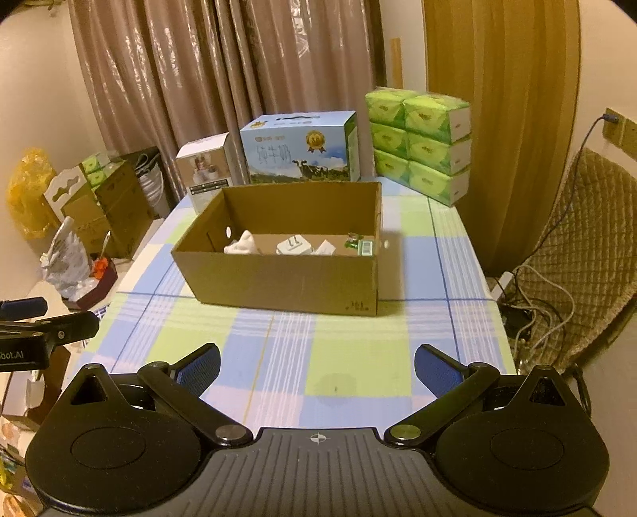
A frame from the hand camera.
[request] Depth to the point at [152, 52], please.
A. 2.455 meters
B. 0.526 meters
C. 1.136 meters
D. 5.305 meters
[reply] C
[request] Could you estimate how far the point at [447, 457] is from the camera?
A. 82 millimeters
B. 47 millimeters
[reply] B
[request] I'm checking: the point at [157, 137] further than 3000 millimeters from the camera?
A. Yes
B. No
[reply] B
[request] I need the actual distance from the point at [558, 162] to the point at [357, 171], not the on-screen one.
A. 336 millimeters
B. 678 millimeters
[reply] B
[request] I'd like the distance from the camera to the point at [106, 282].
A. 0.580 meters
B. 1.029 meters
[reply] B
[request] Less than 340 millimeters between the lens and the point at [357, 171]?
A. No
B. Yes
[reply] A
